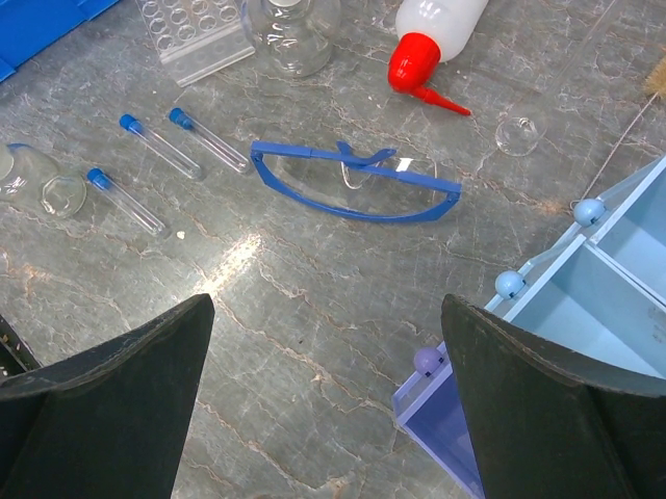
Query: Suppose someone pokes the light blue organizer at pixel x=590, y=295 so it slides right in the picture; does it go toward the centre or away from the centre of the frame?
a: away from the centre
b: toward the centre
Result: a
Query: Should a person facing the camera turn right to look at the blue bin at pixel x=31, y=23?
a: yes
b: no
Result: a
